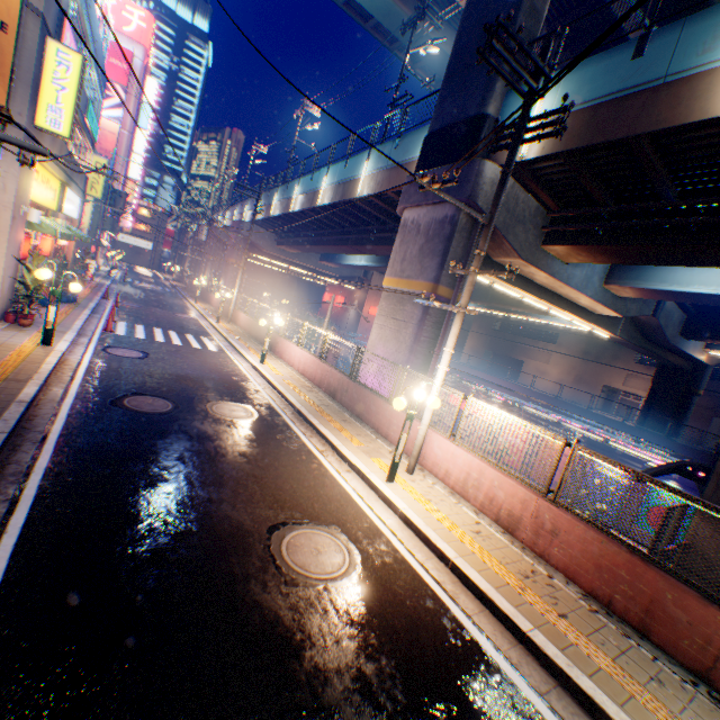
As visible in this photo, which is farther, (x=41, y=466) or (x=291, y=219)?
(x=291, y=219)

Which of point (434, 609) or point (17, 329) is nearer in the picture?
point (434, 609)

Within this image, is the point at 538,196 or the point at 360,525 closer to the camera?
the point at 360,525

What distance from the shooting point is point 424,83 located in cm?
1994

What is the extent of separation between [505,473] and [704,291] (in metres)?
13.2

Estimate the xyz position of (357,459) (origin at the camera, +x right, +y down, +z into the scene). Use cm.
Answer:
(-7, 242, 875)

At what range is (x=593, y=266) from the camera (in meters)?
16.2

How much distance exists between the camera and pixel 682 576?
5.04 metres

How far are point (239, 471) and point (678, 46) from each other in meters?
13.5

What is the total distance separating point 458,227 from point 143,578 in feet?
40.3

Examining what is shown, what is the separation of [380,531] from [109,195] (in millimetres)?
32347

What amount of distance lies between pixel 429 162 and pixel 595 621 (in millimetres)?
14202

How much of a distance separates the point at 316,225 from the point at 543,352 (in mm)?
39249

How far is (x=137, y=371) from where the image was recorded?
11.1 meters

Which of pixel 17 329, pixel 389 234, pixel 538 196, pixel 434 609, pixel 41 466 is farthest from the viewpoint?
pixel 389 234

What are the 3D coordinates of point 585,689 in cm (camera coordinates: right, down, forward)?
(261, 381, 416)

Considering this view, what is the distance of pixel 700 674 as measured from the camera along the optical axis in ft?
15.6

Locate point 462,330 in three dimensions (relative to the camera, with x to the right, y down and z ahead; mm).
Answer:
(19372, -5611, 67750)

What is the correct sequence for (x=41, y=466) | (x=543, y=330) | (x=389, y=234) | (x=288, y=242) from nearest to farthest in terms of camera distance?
(x=41, y=466)
(x=389, y=234)
(x=288, y=242)
(x=543, y=330)

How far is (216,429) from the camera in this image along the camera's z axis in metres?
8.68

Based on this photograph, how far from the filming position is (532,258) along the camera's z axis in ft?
45.7

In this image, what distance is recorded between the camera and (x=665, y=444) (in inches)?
923

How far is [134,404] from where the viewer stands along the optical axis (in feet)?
28.6
